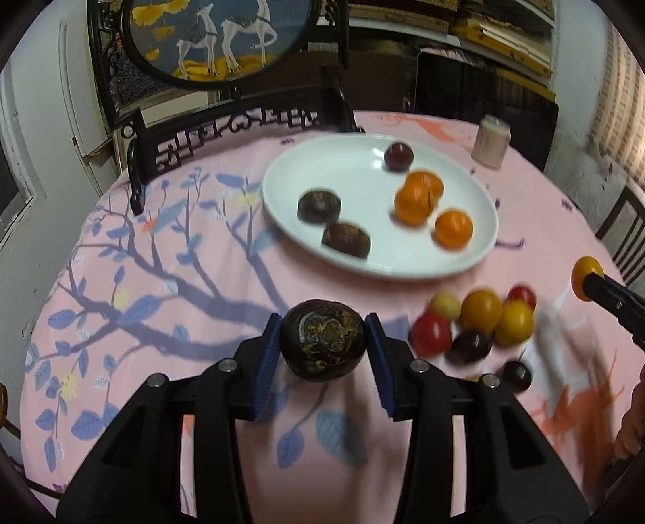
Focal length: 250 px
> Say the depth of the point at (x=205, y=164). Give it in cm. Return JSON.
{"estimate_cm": 33.6}
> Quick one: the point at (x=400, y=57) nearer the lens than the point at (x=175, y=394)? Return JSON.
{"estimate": false}
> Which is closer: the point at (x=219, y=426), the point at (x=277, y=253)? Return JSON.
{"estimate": "point at (x=219, y=426)"}
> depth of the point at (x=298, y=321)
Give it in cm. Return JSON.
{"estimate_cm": 10.7}
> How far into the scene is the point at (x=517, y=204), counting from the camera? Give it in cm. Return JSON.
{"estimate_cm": 28.7}
